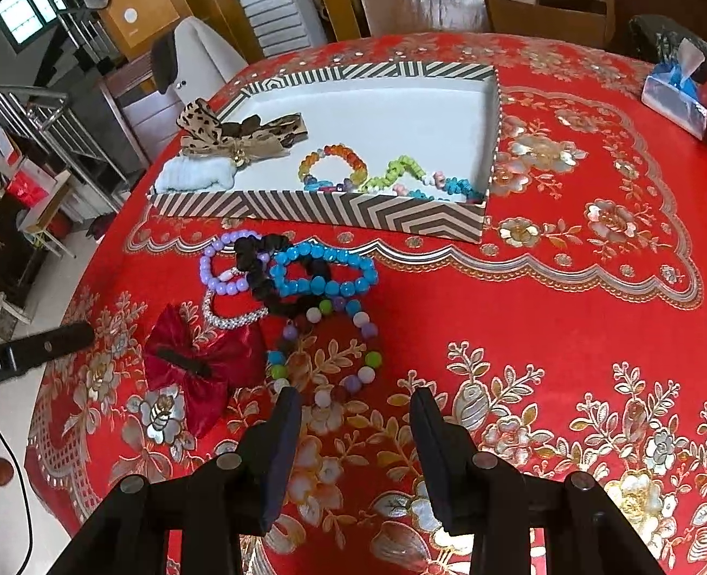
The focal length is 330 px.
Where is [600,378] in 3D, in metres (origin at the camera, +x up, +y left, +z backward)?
(-0.048, -0.139, -0.145)

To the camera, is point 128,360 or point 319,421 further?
point 128,360

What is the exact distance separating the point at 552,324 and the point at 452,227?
8.5 centimetres

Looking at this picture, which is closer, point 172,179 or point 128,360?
point 128,360

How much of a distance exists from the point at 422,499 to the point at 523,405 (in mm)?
71

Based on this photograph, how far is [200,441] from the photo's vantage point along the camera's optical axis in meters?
0.183

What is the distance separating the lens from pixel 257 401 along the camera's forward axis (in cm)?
18.9

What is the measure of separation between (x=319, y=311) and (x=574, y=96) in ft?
1.256

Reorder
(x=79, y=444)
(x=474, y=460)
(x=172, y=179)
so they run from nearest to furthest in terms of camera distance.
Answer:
(x=474, y=460), (x=79, y=444), (x=172, y=179)

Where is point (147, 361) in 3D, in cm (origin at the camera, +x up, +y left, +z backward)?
(-5.4, 15.8, -21.6)

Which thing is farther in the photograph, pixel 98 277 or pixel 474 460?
pixel 98 277

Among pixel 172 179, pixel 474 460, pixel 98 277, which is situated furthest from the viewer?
pixel 98 277

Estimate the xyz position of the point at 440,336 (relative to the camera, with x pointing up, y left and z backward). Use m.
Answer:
(-0.028, -0.050, -0.184)

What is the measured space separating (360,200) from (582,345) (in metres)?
0.162

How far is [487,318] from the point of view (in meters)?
0.182

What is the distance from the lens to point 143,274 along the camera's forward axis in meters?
0.285

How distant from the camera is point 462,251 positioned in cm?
21.0

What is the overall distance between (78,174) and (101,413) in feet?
7.527

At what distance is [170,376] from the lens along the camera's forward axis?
209 millimetres

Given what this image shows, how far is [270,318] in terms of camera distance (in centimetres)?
21.6

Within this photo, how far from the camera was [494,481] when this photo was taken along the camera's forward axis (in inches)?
2.59

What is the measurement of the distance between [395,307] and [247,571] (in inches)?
7.29

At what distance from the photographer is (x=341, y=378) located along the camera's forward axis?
0.609ft
